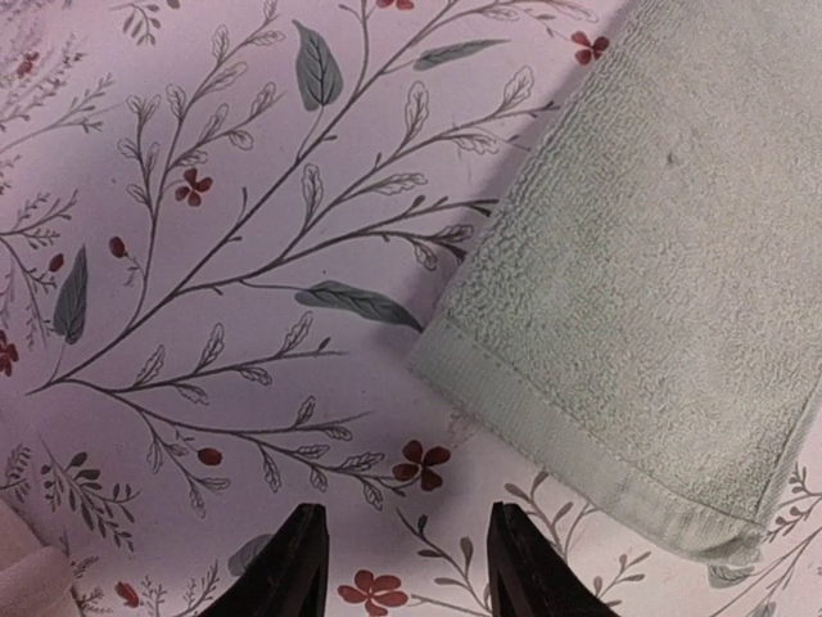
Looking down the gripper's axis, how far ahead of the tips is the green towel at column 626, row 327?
About 3.4 cm.

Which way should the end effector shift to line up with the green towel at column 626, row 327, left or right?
Right for the green towel at column 626, row 327.

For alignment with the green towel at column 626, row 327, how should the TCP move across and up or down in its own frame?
It's 5.9 cm to the right and 3.4 cm up in the gripper's frame.

